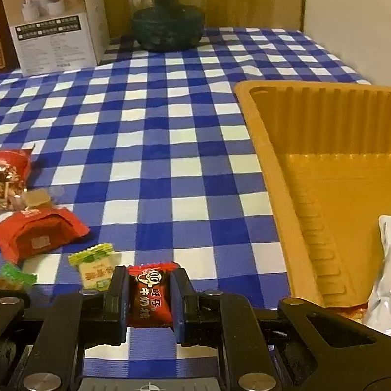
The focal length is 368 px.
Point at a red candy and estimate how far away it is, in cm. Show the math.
Position in the image: (150, 285)
Endpoints: (152, 327), (153, 263)
Size in pixels = √((153 − 152)² + (327 − 263)²) = 64 px
Physical size ≈ 2.3 cm
Depth = focal length × physical size ÷ size in pixels = 368 × 2.3 ÷ 64 = 13.2 cm
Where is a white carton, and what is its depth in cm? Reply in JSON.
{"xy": [57, 11], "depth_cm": 50.6}
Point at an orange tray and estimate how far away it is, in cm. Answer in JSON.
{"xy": [267, 153], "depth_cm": 22.7}
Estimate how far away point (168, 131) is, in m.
0.39
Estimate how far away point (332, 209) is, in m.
0.27
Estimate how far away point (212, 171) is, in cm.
32.5
